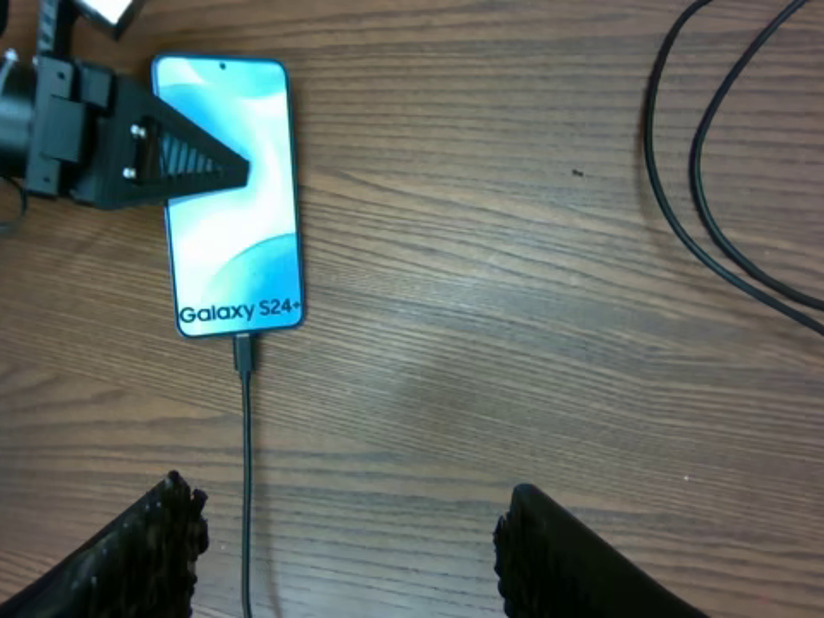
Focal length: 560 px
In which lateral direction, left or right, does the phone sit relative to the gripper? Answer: Left
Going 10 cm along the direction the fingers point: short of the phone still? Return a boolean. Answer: True
